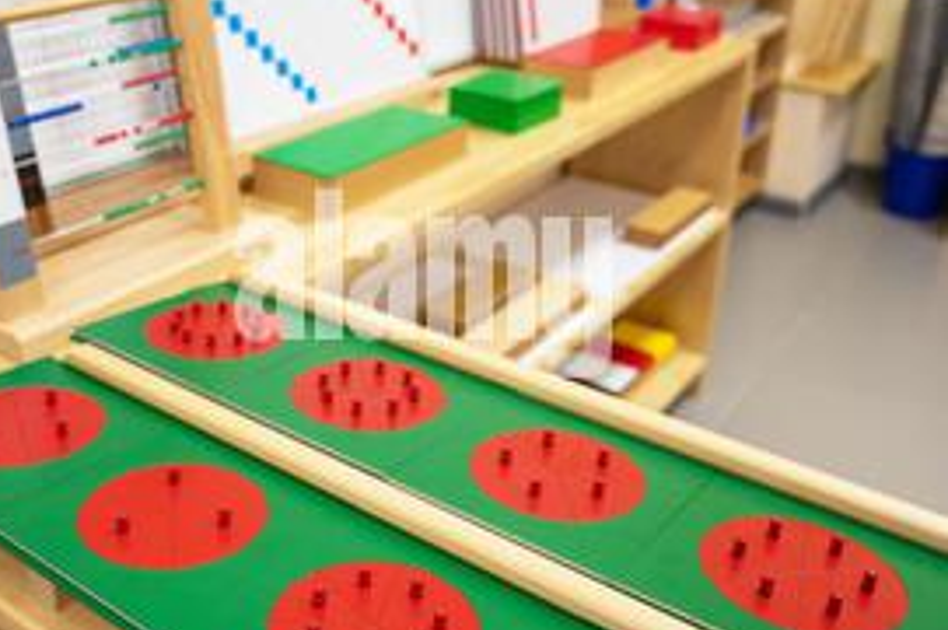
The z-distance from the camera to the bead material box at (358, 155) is 93.1 cm.
